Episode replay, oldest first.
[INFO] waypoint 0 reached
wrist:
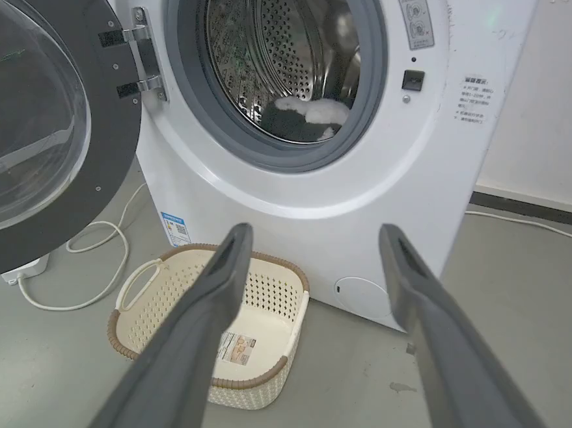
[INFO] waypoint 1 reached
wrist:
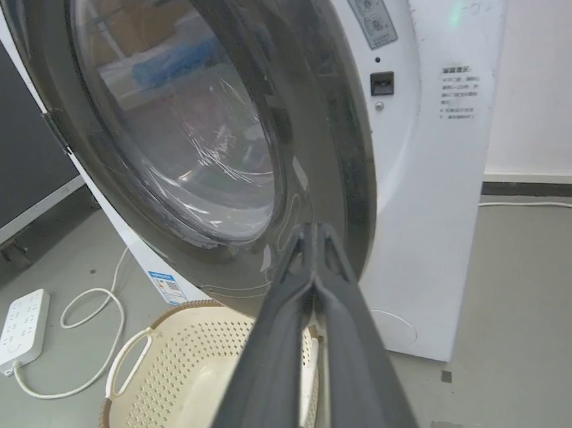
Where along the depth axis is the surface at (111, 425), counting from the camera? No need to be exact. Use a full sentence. The surface at (111, 425) is at a depth of 44 cm.
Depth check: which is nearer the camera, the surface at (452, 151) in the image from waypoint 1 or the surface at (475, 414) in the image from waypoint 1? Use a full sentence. Of the two, the surface at (452, 151) in the image from waypoint 1 and the surface at (475, 414) in the image from waypoint 1, the one nearest the camera is the surface at (452, 151) in the image from waypoint 1.
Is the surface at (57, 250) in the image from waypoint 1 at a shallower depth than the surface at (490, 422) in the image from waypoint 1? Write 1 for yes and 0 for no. 0
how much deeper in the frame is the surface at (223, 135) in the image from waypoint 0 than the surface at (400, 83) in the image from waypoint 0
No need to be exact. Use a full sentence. The surface at (223, 135) in the image from waypoint 0 is more remote from the camera than the surface at (400, 83) in the image from waypoint 0 by 18 cm.
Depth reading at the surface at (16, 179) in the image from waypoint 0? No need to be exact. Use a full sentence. Seen from the camera, the surface at (16, 179) in the image from waypoint 0 lies at a depth of 44 cm.
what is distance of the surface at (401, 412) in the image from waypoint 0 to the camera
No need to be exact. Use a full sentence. Looking through the camera, the surface at (401, 412) in the image from waypoint 0 is about 51 cm away.
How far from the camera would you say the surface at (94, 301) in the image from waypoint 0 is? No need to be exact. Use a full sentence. The estimated depth of the surface at (94, 301) in the image from waypoint 0 from the camera is 73 cm.
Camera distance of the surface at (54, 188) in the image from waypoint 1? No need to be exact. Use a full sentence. The surface at (54, 188) in the image from waypoint 1 is at a depth of 110 cm.
